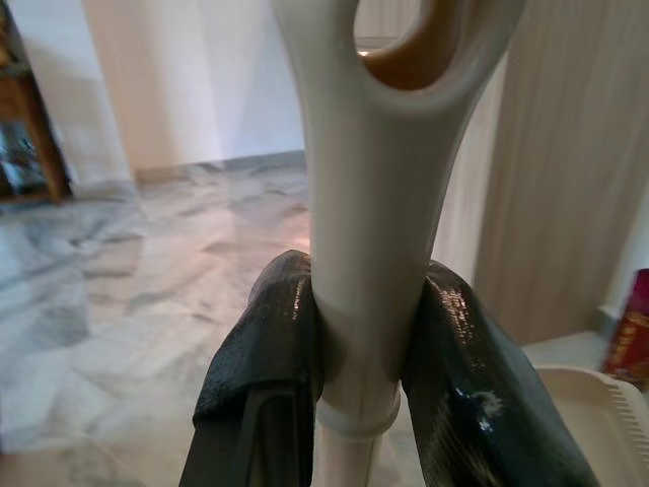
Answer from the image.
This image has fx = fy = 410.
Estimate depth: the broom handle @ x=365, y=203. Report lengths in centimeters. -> 6
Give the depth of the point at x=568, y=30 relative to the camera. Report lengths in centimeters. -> 77
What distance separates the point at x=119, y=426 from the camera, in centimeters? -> 94
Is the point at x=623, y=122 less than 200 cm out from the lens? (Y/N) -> Y
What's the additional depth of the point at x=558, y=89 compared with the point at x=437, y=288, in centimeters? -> 73
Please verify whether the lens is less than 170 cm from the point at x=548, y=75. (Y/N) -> Y
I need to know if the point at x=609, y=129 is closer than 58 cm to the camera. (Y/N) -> N
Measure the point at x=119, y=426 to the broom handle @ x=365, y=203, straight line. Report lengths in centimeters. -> 109
